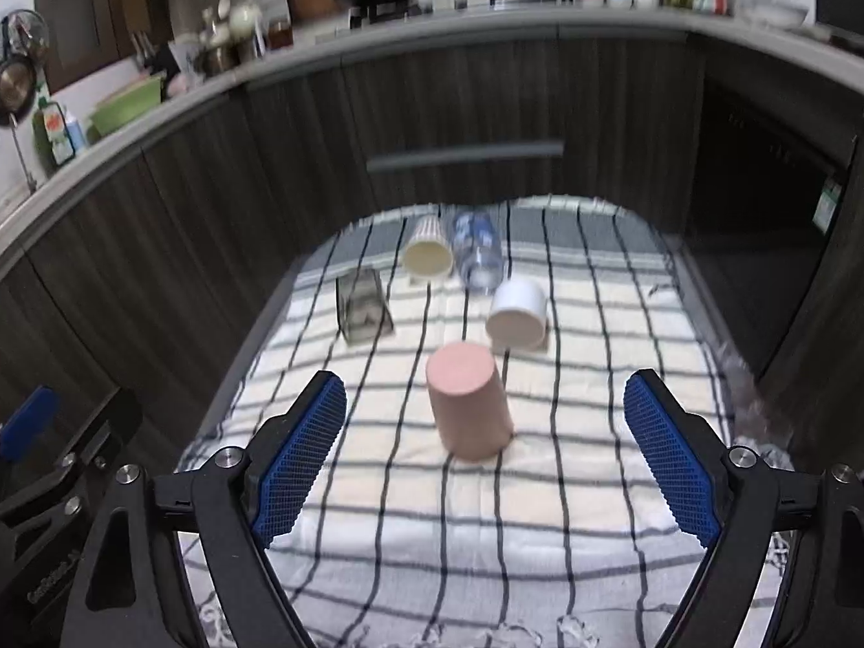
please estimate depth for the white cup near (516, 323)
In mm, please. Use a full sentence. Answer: From where the picture was taken, the white cup near (516, 323) is about 439 millimetres away.
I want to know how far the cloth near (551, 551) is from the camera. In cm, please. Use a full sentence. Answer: Measured from the camera, the cloth near (551, 551) is 27.2 centimetres away.
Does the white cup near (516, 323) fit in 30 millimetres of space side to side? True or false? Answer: false
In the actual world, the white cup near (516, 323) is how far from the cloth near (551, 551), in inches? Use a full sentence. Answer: Measured point to point, the white cup near (516, 323) and the cloth near (551, 551) are 9.6 inches apart.
